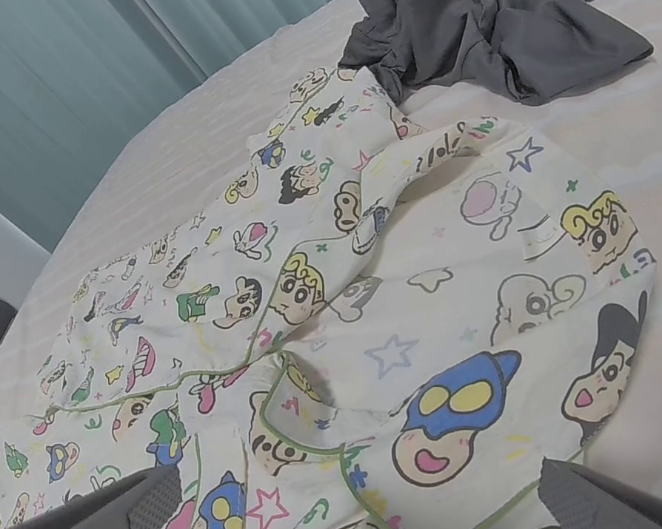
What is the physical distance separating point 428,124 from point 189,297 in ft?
0.81

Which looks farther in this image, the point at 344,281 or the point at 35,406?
the point at 35,406

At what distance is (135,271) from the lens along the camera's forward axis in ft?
1.49

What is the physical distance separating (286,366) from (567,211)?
16.8 cm

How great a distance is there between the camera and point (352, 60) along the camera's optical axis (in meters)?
0.40

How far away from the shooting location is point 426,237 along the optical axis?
0.717 ft

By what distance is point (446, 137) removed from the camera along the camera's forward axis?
222mm

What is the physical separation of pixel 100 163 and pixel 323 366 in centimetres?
205.4

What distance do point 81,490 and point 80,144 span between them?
196.1 centimetres

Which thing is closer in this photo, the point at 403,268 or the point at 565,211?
the point at 565,211

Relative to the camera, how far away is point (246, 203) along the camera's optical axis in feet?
1.18

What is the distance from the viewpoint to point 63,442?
301 mm

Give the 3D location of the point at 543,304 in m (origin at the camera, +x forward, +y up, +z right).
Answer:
(0.159, -0.018, 0.097)

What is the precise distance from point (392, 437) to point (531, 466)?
0.167 ft

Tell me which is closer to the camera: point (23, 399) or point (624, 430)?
point (624, 430)

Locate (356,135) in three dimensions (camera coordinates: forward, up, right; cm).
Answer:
(28.1, 9.8, 1.9)

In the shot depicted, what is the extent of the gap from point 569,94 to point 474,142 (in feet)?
0.30

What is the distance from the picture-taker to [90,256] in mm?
656

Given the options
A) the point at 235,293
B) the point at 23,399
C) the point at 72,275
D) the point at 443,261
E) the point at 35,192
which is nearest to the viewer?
the point at 443,261

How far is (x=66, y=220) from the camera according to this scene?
6.742ft

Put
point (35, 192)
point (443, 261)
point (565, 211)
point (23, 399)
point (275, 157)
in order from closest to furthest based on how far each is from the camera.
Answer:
point (565, 211)
point (443, 261)
point (275, 157)
point (23, 399)
point (35, 192)

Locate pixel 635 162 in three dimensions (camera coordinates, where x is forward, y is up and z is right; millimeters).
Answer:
(173, 59, 169)

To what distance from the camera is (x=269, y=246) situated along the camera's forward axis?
294mm
